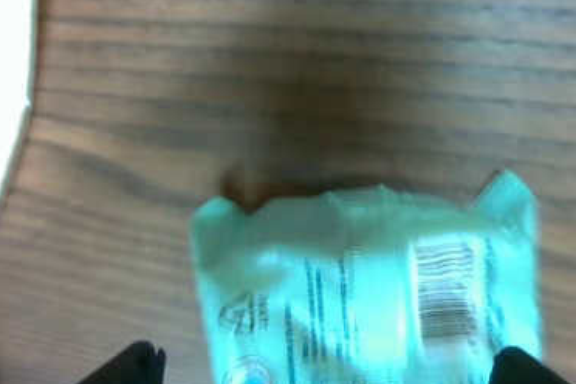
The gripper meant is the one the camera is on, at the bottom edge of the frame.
Work out how much the end effector should move sideways and vertically to point at the green packet at (x=369, y=296). Answer in centimeters. -> Right by 0.7 centimetres, up by 0.1 centimetres.
The gripper must shift which way to line up with the small barcode at (x=445, y=268), left or right? -> Right.
How much farther forward along the tool axis is the green packet at (x=369, y=296) than the fingertips, in centimeters? -> Approx. 2.1 centimetres.
Give the along-axis distance from the fingertip plane to the small barcode at (x=445, y=268). Answer in centimeters. -> Approx. 2.6 centimetres.
